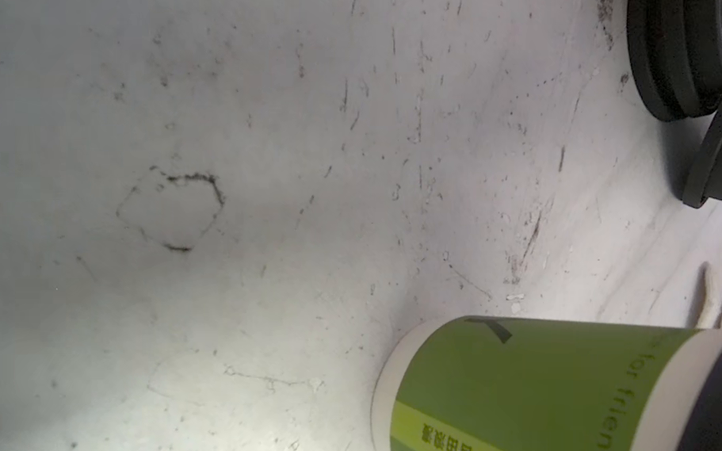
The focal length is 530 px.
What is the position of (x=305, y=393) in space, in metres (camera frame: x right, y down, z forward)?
(-0.016, 0.049, 0.165)

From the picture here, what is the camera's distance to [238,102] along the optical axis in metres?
0.153

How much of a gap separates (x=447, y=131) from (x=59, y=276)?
0.413ft

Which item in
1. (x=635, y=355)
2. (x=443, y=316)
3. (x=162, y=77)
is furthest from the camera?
(x=443, y=316)

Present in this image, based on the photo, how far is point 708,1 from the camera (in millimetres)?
242

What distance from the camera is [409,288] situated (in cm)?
18.8

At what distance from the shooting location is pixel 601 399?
0.109m

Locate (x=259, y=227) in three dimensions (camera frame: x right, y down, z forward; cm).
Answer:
(-2.7, 0.1, 15.6)

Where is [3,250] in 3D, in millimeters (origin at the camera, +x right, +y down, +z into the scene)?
(-74, 6, 125)

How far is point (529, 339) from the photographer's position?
0.142m

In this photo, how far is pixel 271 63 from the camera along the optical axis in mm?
158

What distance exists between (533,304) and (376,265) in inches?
3.50

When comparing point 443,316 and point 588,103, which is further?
point 588,103

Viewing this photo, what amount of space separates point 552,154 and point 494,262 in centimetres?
5.6

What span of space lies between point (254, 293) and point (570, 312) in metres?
0.159

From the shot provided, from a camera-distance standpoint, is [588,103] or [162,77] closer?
[162,77]

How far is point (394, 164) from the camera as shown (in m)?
0.183

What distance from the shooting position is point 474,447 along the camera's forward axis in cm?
13.3

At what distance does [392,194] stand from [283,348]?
5.9cm

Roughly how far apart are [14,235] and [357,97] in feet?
0.314

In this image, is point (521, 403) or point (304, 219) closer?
point (521, 403)

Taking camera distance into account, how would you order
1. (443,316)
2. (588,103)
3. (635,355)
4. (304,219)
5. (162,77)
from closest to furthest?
(635,355) < (162,77) < (304,219) < (443,316) < (588,103)

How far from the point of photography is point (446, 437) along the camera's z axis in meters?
0.143
